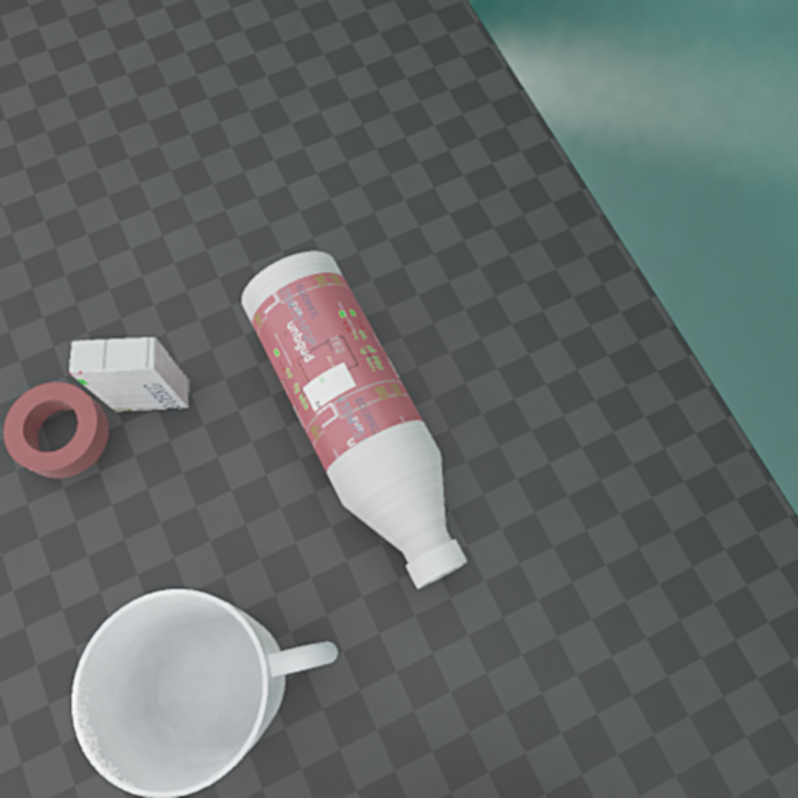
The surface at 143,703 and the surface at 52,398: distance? 0.18m.
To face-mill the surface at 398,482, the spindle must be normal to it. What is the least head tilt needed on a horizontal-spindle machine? 65 degrees.
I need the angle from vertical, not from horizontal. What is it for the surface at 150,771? 3 degrees.
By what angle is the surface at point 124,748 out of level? 87 degrees.
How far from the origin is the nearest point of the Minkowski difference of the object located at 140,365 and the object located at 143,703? 0.12m.
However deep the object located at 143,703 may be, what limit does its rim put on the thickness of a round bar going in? 0.08m.
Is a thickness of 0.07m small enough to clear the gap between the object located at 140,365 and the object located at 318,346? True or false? False.
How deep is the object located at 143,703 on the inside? 0.10m.
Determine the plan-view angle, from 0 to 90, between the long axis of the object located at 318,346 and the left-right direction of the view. 63 degrees.
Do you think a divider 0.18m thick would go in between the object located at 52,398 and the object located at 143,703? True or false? False.
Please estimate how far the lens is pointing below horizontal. 72 degrees.
